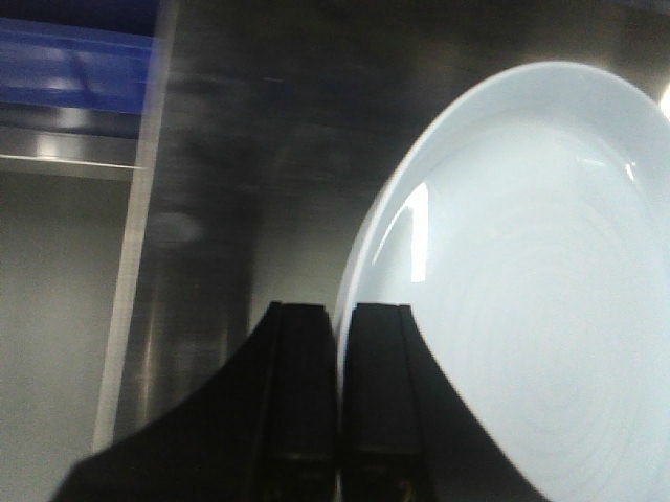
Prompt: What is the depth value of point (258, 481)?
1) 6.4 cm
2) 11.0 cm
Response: 1)

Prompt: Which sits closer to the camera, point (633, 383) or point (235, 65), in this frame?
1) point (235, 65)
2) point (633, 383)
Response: 2)

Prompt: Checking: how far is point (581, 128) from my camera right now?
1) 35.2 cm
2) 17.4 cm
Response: 2)

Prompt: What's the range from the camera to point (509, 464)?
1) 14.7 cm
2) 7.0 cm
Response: 2)

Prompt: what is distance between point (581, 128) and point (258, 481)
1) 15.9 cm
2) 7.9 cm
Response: 1)

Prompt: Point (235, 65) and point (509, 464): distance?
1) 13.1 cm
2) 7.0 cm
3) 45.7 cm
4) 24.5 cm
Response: 4)

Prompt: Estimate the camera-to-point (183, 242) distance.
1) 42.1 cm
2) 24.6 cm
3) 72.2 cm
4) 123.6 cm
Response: 2)

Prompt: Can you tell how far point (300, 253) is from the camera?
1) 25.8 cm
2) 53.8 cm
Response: 1)

